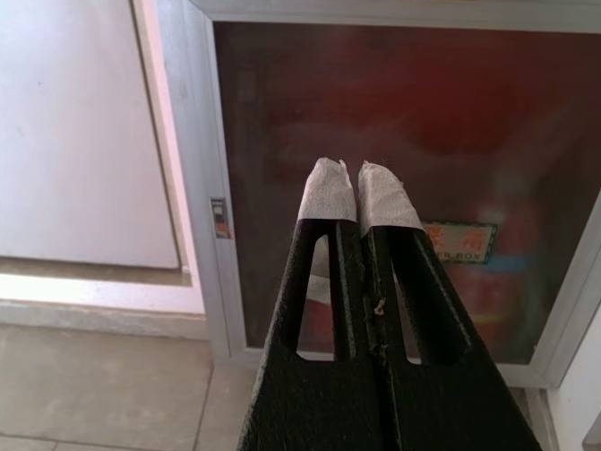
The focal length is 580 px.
Relative to the camera, the surface at x=18, y=55 sits at a depth of three feet.
A straight line from the surface at x=18, y=55 to the surface at x=549, y=287 would be three feet long.
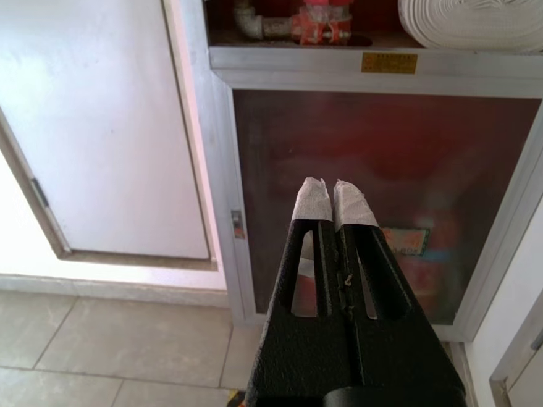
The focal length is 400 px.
Relative to the camera, the surface at x=536, y=50 sits at a depth of two feet.
A straight line from the surface at x=517, y=239 to the surface at x=257, y=312 would be two feet long.
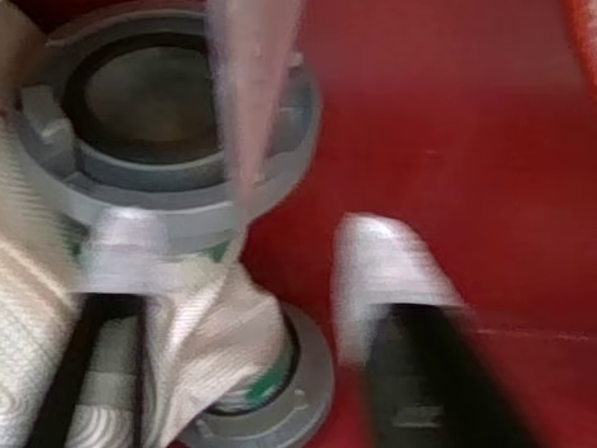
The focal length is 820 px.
Relative to the camera, the surface at x=8, y=227 sits at a depth of one foot.
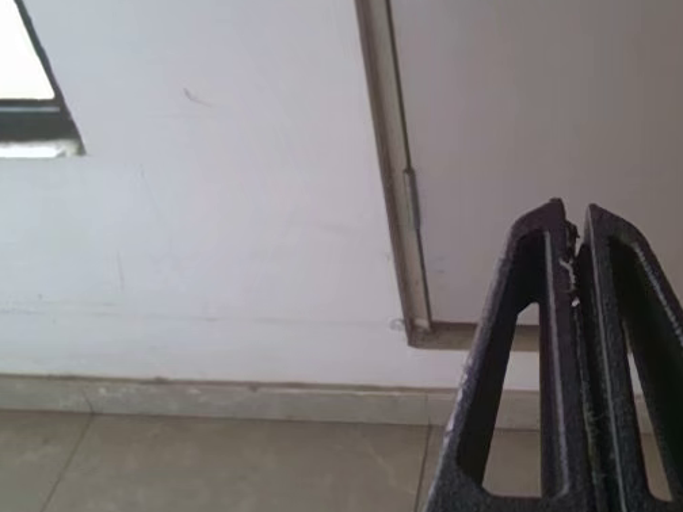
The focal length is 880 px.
Relative to the camera, the surface at x=92, y=180 sits at a depth of four feet.
